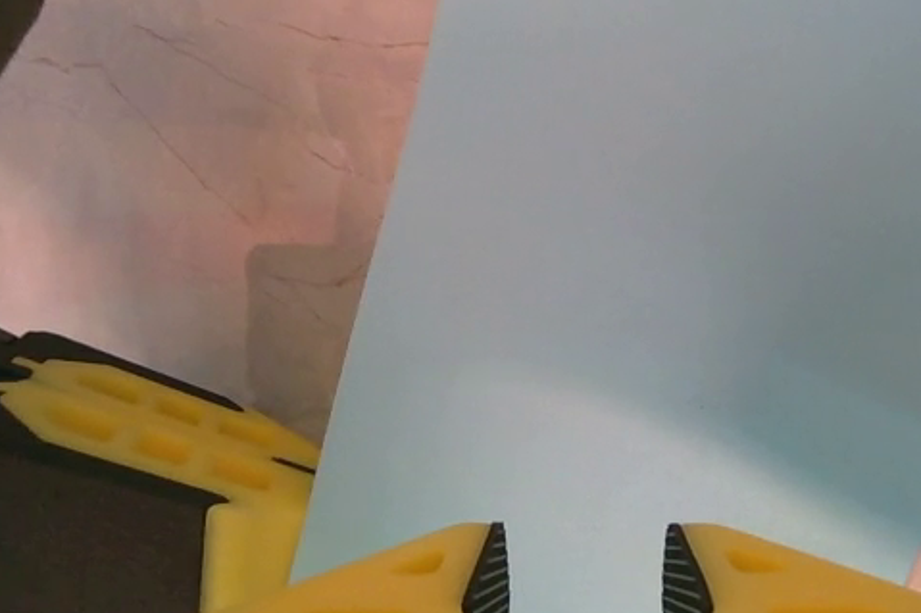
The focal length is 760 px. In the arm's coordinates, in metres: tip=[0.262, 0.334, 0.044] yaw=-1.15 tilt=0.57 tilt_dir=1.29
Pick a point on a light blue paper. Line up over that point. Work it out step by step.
Light blue paper: at (756, 62)
Where the gripper would land: (677, 470)
Gap right in the picture ≈ 0.012 m
Gap up in the picture ≈ 0.064 m
Picture right, in the arm's axes = (cos(yaw), sin(yaw)) = (cos(-1.15), sin(-1.15)) = (0.408, -0.913)
Picture up, in the arm's axes = (-sin(yaw), cos(yaw)) = (0.913, 0.408)
Move = gap right × picture right + gap up × picture up = 0.012 × (0.408, -0.913) + 0.064 × (0.913, 0.408) = (0.063, 0.015) m
Goal = tip + move = (0.262, 0.334) + (0.063, 0.015) = (0.325, 0.349) m
Distance to move = √(0.063² + 0.015²) = 0.065 m
Already lined up (within 0.02 m)? 0.065 ≥ 0.02, so no
